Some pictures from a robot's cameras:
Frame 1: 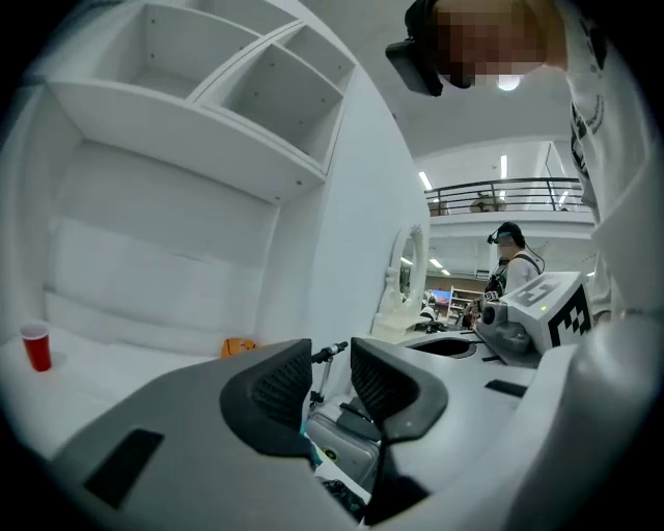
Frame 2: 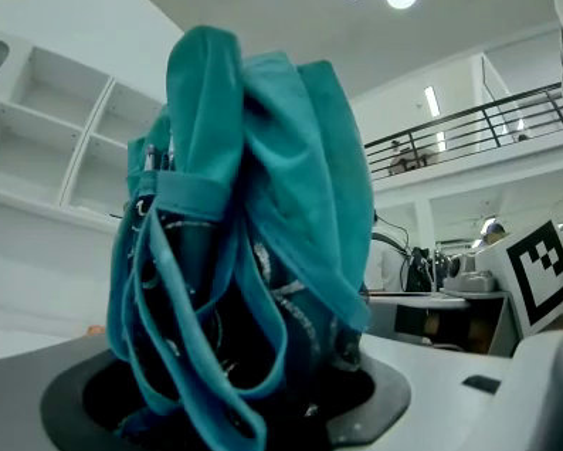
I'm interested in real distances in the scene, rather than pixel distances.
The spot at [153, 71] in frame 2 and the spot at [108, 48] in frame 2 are 0.332 m apart.
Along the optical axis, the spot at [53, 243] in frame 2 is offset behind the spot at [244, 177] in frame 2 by 0.531 m.
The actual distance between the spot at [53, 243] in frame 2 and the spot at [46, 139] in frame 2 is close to 0.488 m.
